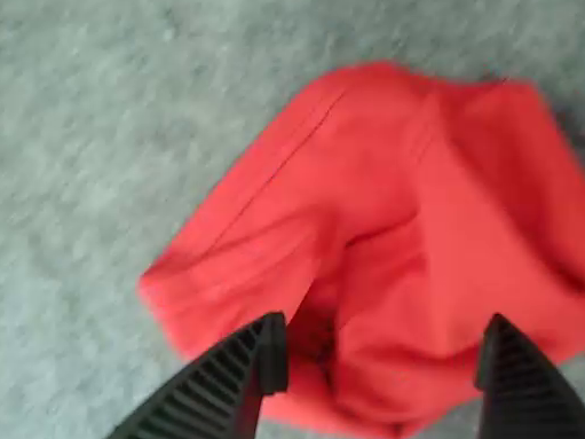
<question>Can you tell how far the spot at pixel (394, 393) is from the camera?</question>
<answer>Approximately 21.1 cm.</answer>
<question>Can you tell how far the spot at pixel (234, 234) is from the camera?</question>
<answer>Approximately 23.9 cm.</answer>
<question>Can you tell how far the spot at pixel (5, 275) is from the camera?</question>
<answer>Approximately 25.4 cm.</answer>
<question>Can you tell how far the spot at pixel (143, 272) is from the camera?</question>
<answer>Approximately 24.6 cm.</answer>
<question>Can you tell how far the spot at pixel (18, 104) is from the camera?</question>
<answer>Approximately 24.6 cm.</answer>
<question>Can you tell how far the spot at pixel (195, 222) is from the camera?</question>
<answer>Approximately 24.0 cm.</answer>
